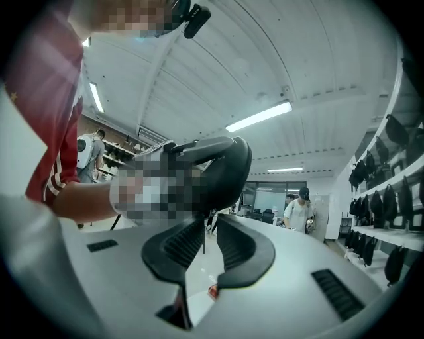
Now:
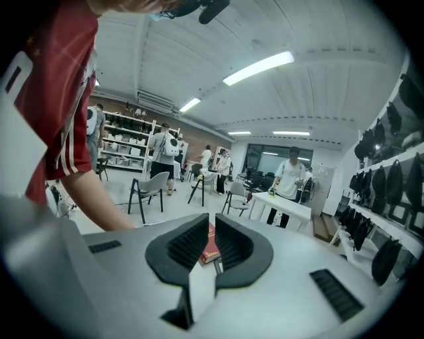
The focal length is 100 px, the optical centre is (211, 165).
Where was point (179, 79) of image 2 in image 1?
[182, 121]
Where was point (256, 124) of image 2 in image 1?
[251, 164]
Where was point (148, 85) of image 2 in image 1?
[150, 123]
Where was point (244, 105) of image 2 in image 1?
hidden
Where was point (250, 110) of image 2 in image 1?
hidden
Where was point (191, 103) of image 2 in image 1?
hidden
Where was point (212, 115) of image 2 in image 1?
hidden
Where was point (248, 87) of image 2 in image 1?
[246, 132]
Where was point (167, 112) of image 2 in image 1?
hidden
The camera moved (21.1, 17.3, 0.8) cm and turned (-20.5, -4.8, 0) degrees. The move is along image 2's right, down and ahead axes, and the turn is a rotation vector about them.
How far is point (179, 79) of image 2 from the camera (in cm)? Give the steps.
In image 1: (182, 121)
Lens distortion: too large to triangulate
Estimated depth ≈ 200.1 cm
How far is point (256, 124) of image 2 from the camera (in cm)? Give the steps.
In image 1: (251, 164)
Lens distortion: too large to triangulate
Estimated depth ≈ 333.6 cm
